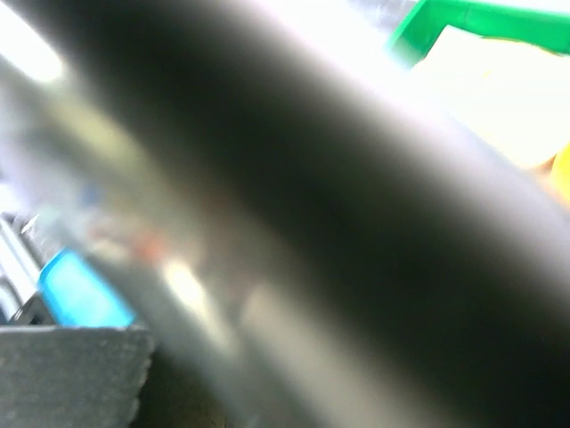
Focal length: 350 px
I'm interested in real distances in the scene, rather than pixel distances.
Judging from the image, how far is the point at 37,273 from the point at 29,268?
Around 2.2 cm, point to point.

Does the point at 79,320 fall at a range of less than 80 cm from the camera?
yes

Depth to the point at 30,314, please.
Around 50.1 cm.

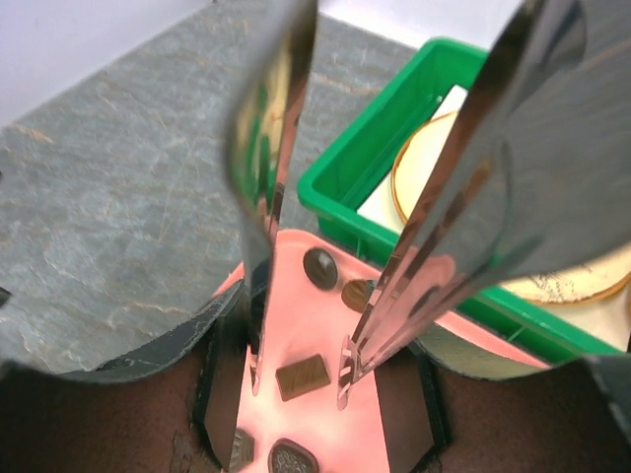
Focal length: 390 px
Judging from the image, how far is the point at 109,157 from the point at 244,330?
Around 35.5 cm, point to point.

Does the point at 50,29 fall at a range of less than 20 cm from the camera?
no

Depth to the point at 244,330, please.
Around 13.1 cm.

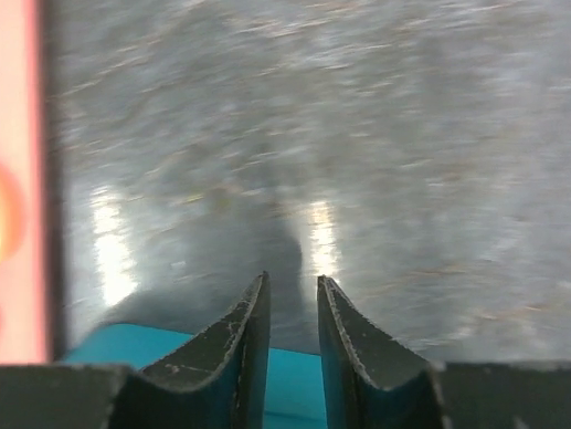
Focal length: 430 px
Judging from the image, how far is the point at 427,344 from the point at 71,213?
Around 16.2 cm, point to point.

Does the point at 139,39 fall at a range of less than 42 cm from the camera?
yes

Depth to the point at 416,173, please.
Around 18.4 cm.

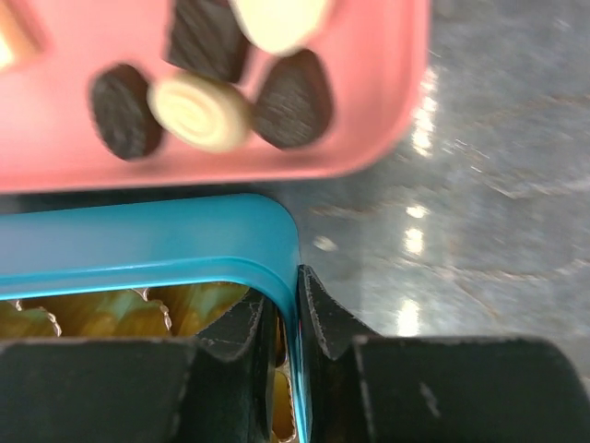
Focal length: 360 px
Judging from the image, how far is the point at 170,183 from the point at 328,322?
Around 9.5 cm, point to point.

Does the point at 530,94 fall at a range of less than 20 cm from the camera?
yes

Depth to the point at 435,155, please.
Around 13.7 cm.

